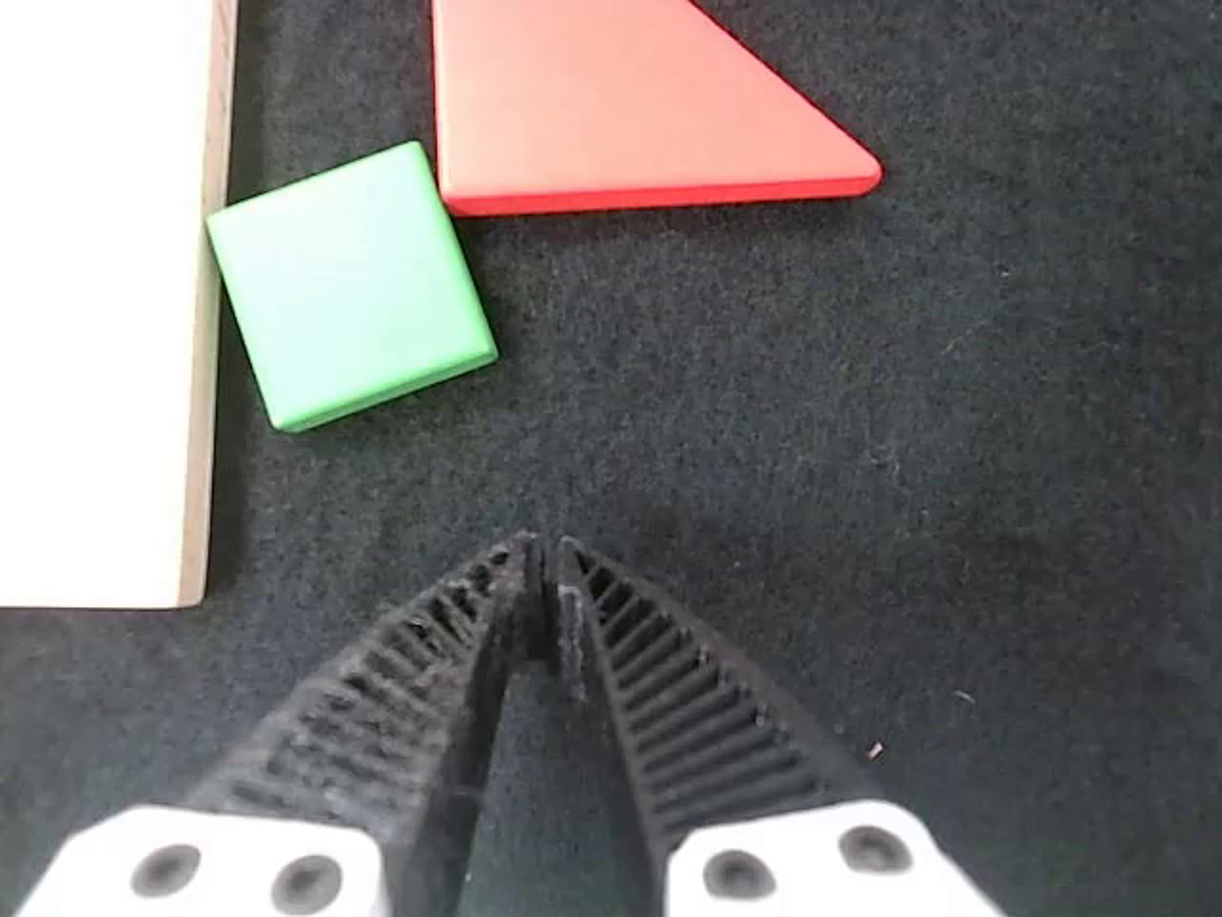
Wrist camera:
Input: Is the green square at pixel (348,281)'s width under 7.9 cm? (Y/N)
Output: Y
